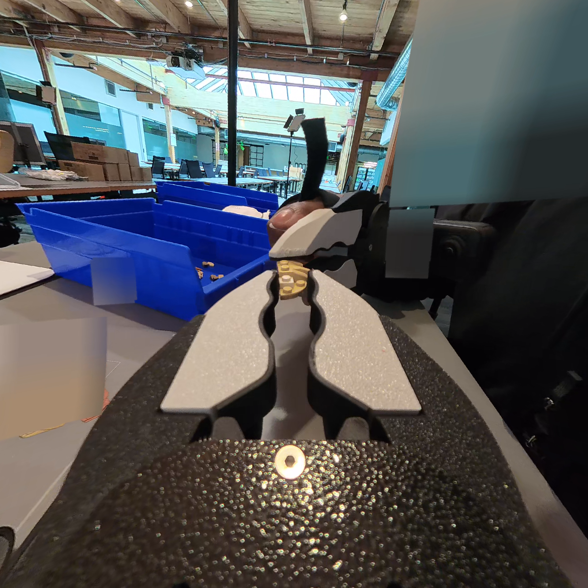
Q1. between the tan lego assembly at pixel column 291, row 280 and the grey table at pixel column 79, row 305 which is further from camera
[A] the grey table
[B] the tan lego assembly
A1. [A] the grey table

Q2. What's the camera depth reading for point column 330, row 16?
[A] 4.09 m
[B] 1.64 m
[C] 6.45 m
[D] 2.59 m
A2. [A] 4.09 m

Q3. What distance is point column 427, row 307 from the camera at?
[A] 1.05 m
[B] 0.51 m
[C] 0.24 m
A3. [A] 1.05 m

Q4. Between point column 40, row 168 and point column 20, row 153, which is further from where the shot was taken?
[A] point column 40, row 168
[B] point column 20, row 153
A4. [A] point column 40, row 168

